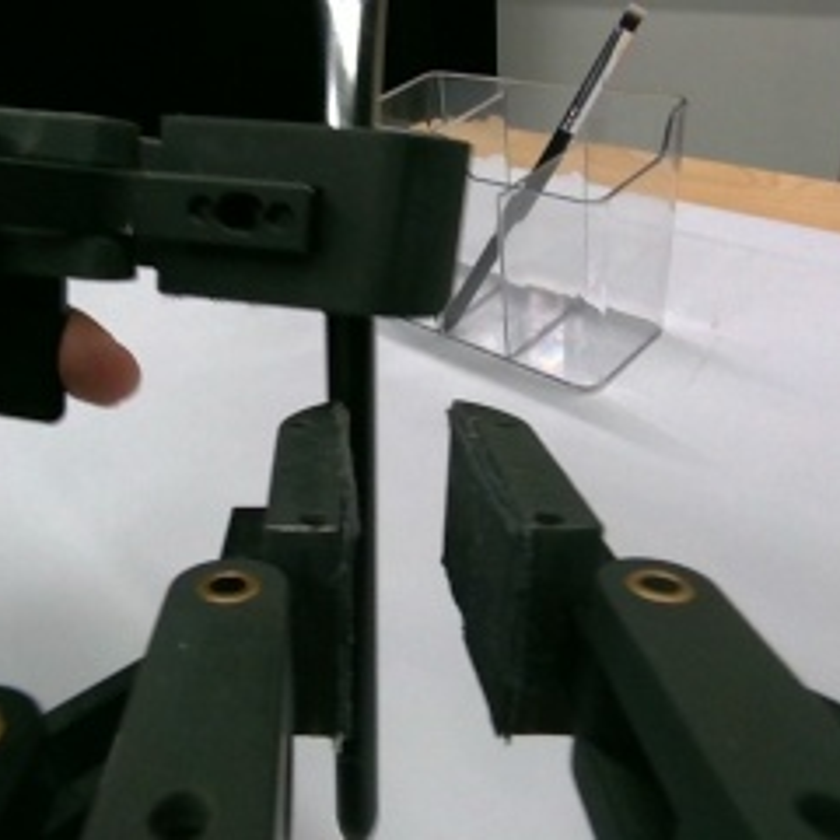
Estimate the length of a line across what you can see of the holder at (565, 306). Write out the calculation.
Real size ≈ 11.5 cm
Edges: (508, 359), (534, 87)
Size in pixels = √((534 - 508)² + (359 - 87)²) = 273 px
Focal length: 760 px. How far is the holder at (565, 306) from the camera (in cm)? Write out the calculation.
Depth = focal length × real size / size in pixels = 760 × 11.5 / 273 = 32.0 cm
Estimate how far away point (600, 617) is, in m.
0.07
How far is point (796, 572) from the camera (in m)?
0.23
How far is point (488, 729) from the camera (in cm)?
21.5
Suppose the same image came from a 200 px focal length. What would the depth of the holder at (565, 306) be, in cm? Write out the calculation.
Depth = focal length × real size / size in pixels = 200 × 11.5 / 273 = 8.4 cm
